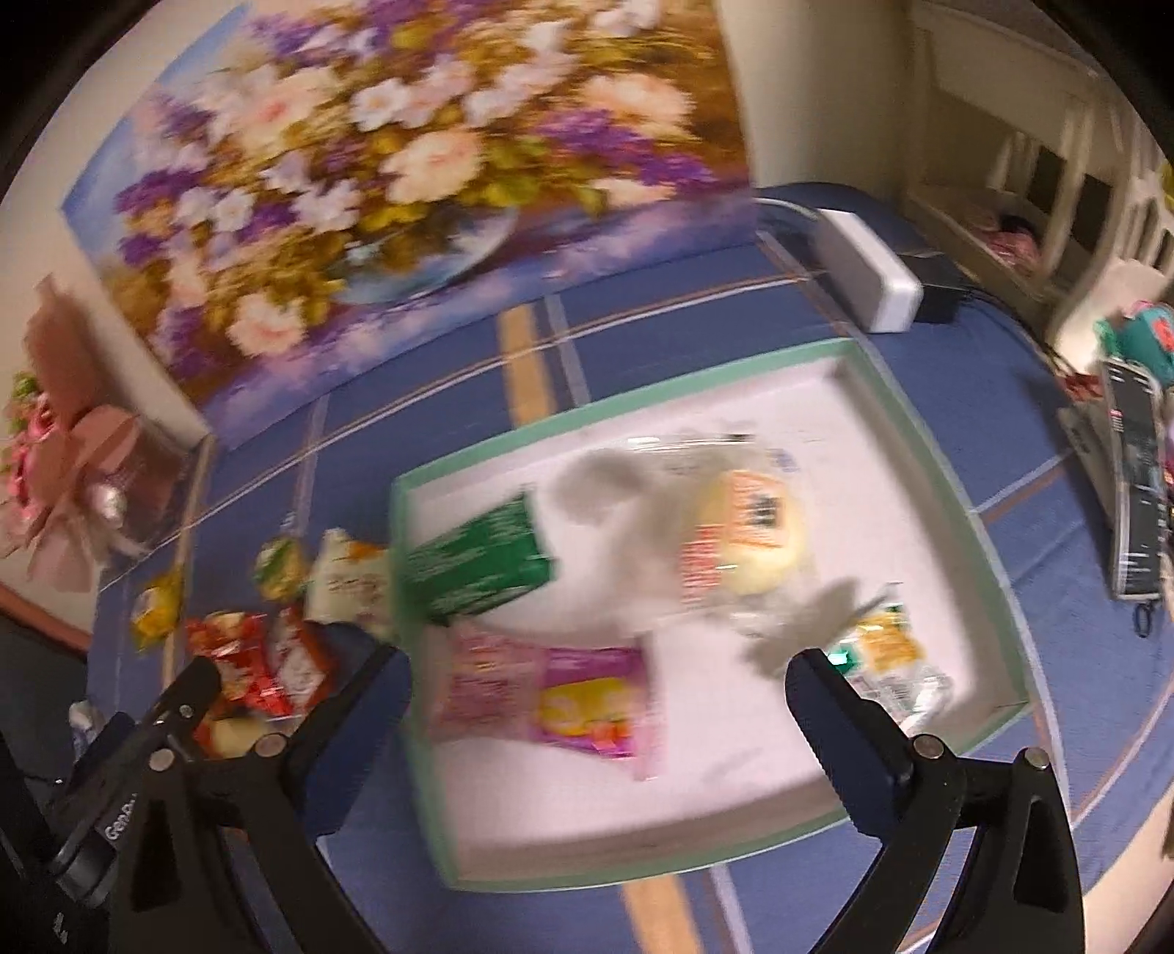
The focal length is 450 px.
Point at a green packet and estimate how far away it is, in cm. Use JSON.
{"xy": [491, 561], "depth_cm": 22.0}
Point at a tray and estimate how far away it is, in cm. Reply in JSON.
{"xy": [511, 816], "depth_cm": 18.6}
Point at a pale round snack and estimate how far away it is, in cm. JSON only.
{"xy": [752, 568], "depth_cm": 17.8}
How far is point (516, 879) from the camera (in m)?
0.160
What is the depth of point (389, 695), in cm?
8.8
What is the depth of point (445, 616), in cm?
22.1
